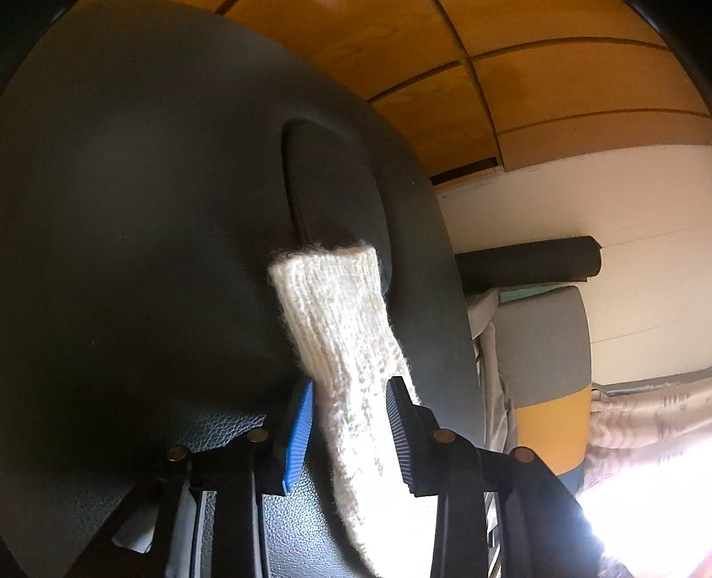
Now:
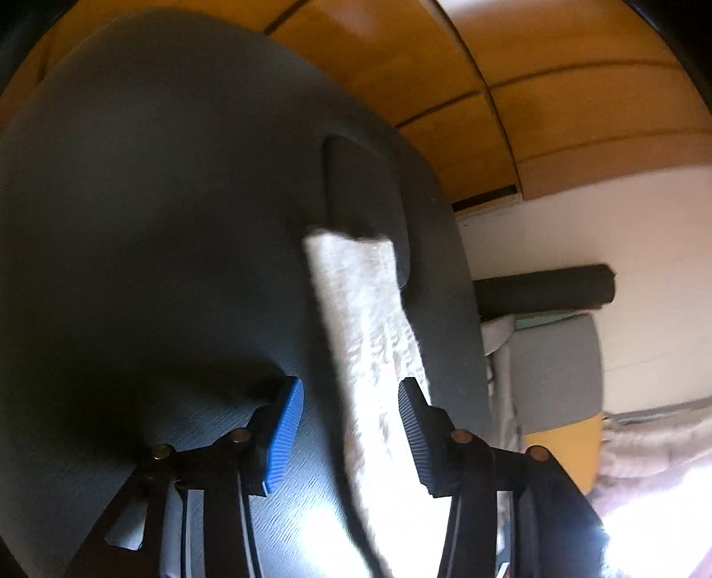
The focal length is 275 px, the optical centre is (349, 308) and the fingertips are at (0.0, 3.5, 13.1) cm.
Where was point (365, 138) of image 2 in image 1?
[333, 120]
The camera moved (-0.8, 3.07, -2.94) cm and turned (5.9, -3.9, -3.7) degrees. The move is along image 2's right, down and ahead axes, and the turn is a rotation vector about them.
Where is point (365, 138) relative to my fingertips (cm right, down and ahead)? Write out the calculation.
Match in image 1: (333, 120)
Lens distortion: too large to triangulate
Estimated depth ~ 25.9 cm
Right of the camera ~ 1.7 cm
Down from the camera ~ -18.7 cm
Offset = (right, down, depth) - fingertips = (1.7, -18.7, 25.9) - (0.0, 3.5, 13.1) = (1.7, -22.2, 12.8) cm
Would closing now pinch that exact spot? no
